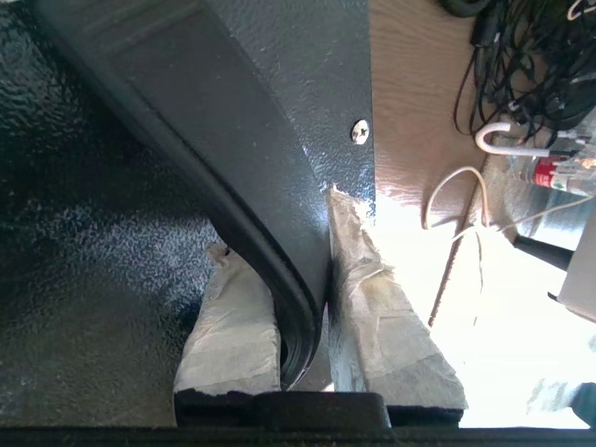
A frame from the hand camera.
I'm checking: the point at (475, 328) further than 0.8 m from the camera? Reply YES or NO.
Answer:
YES
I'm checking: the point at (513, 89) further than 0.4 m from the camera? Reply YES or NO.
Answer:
YES
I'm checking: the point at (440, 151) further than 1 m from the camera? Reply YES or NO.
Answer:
NO
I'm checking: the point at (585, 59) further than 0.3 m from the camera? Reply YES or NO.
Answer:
YES
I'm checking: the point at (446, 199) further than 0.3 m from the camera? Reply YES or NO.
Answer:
YES
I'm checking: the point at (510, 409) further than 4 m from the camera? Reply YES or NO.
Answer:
NO
